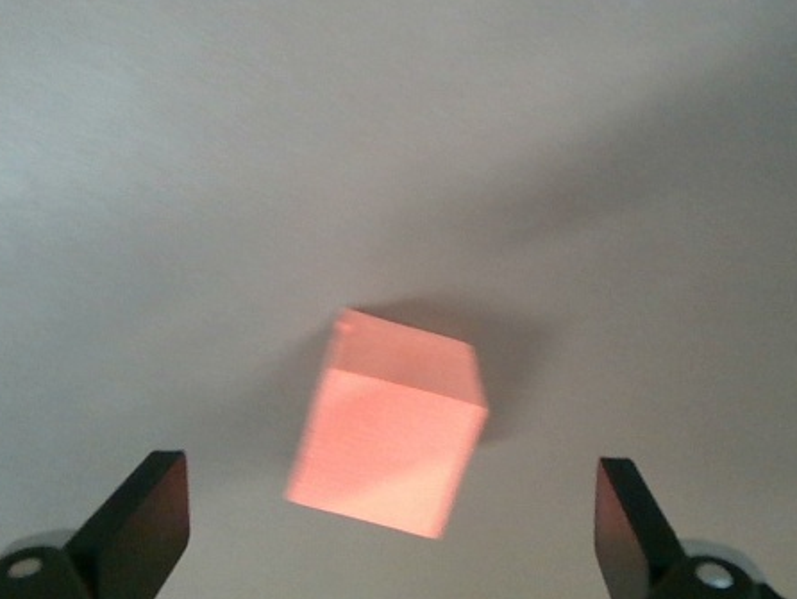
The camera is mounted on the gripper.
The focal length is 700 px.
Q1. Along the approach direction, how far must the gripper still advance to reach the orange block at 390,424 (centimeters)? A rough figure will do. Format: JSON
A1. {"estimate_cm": 9}

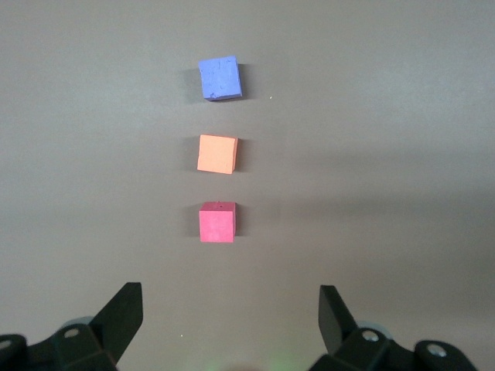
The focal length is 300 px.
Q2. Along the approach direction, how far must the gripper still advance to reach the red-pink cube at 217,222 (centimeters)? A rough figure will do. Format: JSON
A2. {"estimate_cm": 37}

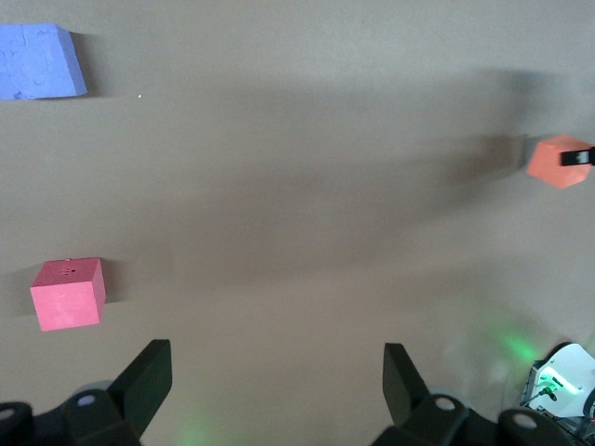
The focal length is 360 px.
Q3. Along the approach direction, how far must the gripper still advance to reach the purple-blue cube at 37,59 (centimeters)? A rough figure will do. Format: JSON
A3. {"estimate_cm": 17}

